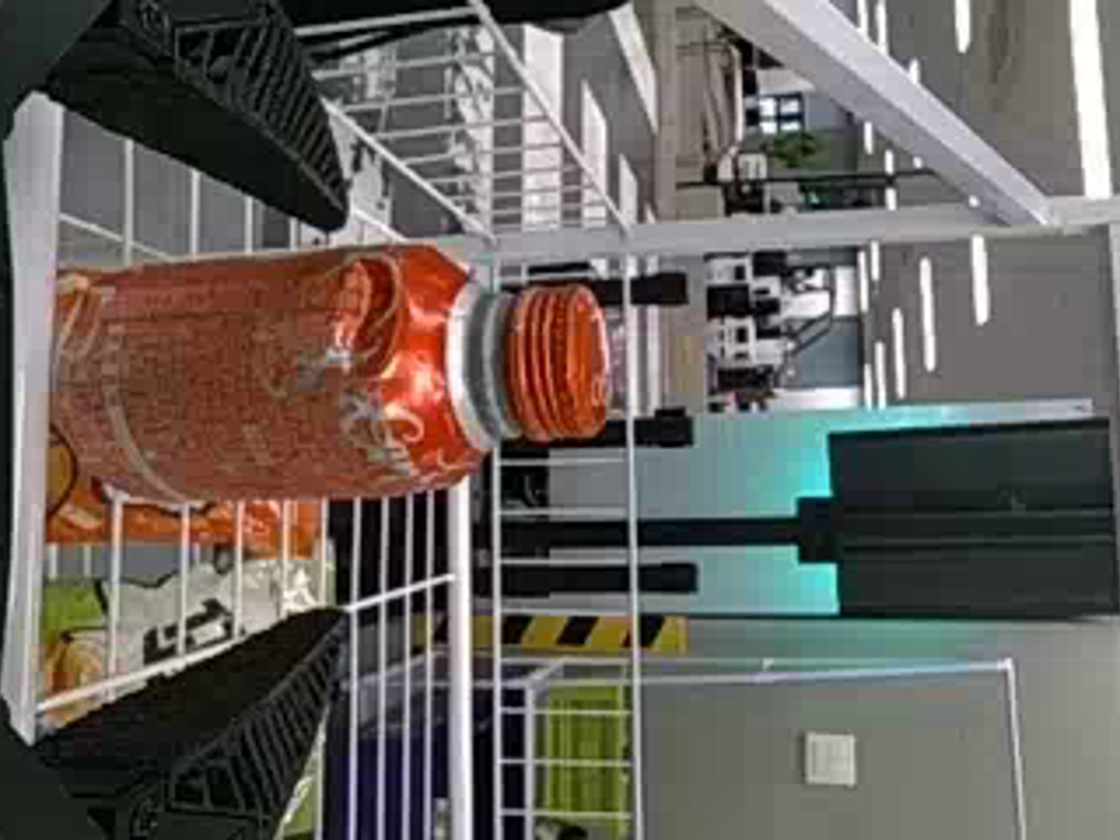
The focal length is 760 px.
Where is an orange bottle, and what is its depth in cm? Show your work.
Location: (323, 372)
Endpoints: (56, 383), (605, 364)
Size in pixels = √((605 - 56)² + (383 - 364)²) = 549 px
True size ≈ 13.1 cm
Depth = focal length × true size / size in pixels = 760 × 13.1 / 549 = 18.1 cm
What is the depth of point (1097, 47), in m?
3.74
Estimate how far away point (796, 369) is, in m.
8.30
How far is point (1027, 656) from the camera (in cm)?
186.2
